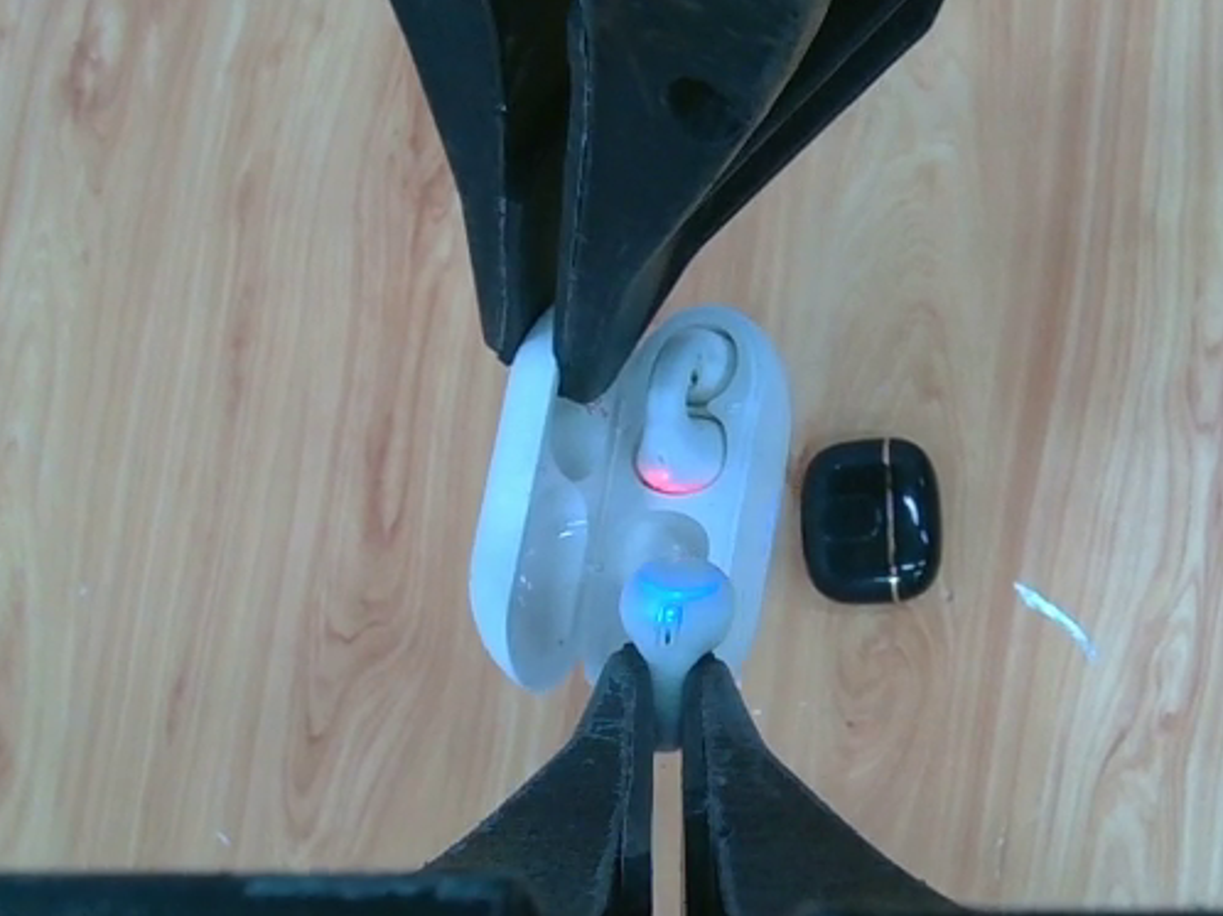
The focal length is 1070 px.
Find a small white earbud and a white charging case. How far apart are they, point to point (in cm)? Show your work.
Small white earbud: pixel (674, 597), depth: about 14.1 cm
White charging case: pixel (580, 524), depth: about 16.8 cm
Difference across the image: about 1.8 cm
Depth difference = 16.8 - 14.1 = 2.7 cm
Distance = sqrt(difference across the image^2 + depth difference^2) = sqrt(1.8^2 + 2.7^2) = 3.2 cm
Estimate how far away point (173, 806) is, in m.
0.428
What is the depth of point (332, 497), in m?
0.420
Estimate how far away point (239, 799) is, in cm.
42.0
